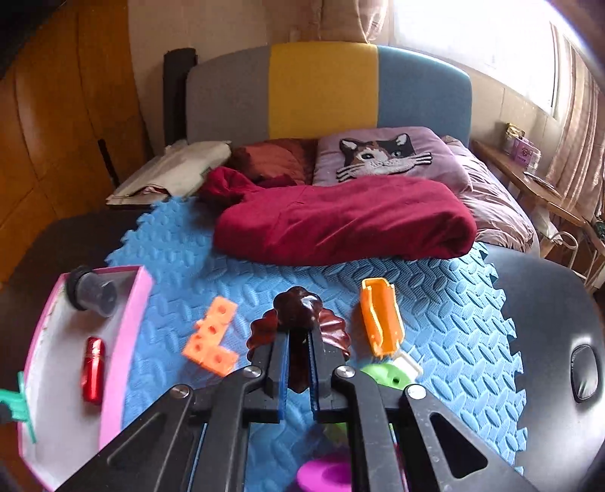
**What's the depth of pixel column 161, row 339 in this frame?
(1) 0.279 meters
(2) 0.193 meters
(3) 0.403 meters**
(2) 0.193 meters

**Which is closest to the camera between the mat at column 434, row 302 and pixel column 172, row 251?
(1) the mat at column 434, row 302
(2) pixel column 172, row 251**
(1) the mat at column 434, row 302

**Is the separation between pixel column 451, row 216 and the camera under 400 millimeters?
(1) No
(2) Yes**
(2) Yes

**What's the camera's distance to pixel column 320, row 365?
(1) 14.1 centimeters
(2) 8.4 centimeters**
(2) 8.4 centimeters

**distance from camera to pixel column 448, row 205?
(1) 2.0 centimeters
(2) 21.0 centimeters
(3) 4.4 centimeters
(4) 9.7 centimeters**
(2) 21.0 centimeters

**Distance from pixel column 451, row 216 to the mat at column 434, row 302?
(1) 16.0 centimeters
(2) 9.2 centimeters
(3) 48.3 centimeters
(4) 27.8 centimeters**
(2) 9.2 centimeters

